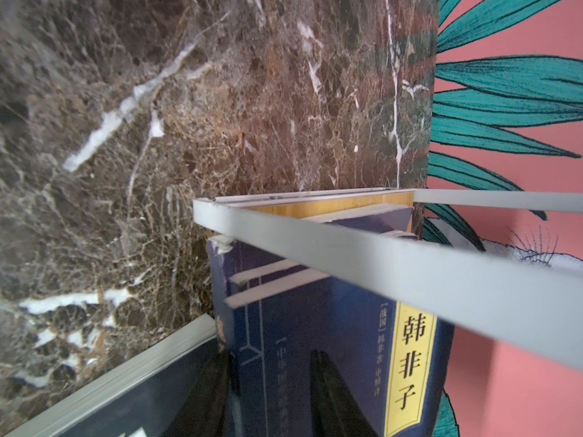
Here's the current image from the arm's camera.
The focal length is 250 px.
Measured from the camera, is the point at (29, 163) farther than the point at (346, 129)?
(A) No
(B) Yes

A

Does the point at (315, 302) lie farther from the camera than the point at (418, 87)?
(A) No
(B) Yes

A

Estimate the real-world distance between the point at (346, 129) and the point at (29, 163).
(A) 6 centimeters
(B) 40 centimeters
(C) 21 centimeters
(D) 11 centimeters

C

